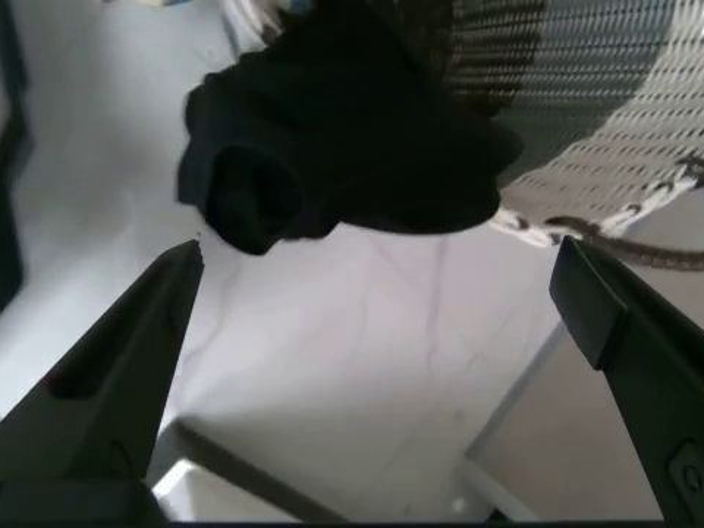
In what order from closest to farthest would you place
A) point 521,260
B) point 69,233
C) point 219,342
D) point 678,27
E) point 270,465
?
1. point 678,27
2. point 69,233
3. point 219,342
4. point 270,465
5. point 521,260

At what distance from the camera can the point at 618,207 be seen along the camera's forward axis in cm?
31.7

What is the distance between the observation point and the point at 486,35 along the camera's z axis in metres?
0.645

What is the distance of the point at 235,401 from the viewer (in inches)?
28.91

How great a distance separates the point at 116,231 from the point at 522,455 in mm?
828

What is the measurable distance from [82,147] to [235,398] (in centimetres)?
41.5

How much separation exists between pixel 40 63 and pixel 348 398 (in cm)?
64.9

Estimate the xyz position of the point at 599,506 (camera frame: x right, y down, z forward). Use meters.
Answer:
(0.421, 0.414, 0.808)

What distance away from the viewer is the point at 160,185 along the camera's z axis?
601mm

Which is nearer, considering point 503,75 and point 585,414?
point 503,75

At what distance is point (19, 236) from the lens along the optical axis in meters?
0.551

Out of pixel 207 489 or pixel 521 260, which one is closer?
pixel 207 489

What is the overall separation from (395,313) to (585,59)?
1.514 feet

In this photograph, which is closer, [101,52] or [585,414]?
[101,52]

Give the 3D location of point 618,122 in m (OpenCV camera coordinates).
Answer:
(0.260, -0.138, 0.465)

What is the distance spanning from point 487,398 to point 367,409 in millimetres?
279

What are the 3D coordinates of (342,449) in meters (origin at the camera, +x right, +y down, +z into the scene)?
(-0.018, 0.334, 0.852)

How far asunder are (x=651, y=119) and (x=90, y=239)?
2.073ft

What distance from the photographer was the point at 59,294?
1.925 ft

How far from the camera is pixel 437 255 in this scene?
820 mm

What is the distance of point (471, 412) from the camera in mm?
968

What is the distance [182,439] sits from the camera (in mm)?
680

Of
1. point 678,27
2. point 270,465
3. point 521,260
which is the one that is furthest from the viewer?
point 521,260
